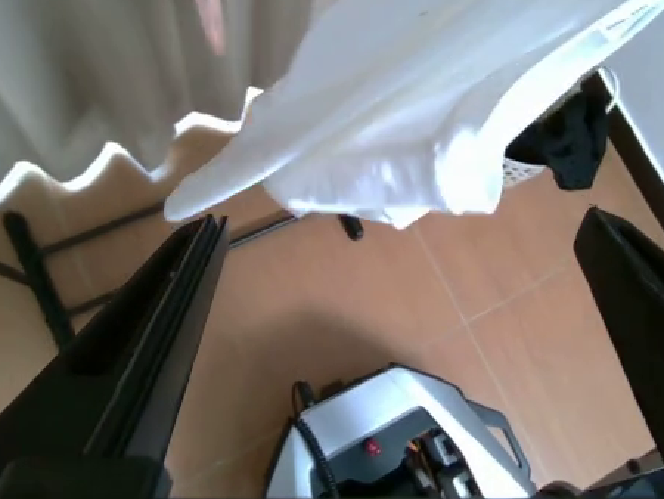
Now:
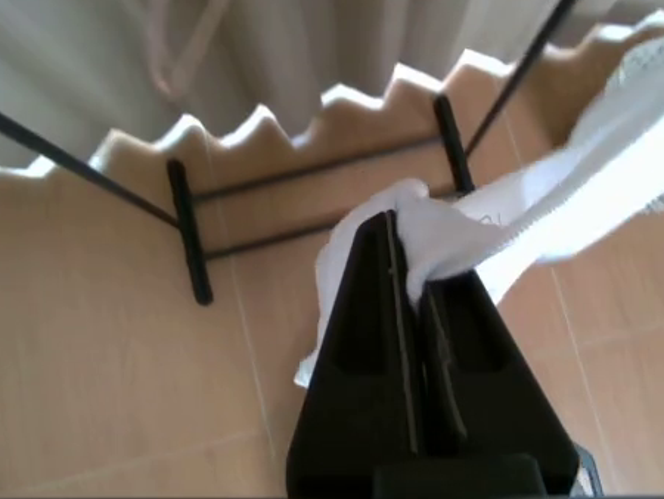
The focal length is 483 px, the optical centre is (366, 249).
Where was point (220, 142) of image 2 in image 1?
[67, 185]
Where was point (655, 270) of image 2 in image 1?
[514, 240]
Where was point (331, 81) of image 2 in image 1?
[183, 110]
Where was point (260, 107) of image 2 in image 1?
[109, 143]
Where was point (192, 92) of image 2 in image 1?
[26, 129]
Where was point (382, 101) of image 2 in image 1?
[240, 123]
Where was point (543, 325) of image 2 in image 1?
[433, 309]
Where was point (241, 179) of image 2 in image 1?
[98, 222]
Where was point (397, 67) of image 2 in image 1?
[249, 89]
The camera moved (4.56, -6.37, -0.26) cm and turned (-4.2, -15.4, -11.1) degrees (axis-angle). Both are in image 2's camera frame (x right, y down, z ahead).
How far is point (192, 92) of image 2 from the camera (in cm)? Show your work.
Same point in image 1: (26, 129)
Lens distortion: small
Corrected for the turn = (26, 129) rotated by (4.2, 15.4, 11.1) degrees = (215, 63)
Parallax in y = 63 − 92 = -29 px
Pixels from centre = 63 − 249 = -186 px
Depth = (focal length × move down − pixels from centre × move ahead) / parallax = (483 × (-6.37) − (-186) × (-0.26)) / (-29) = (-3076.71 − 48.36) / (-29) = -3125.07 / (-29) = 107.8 cm
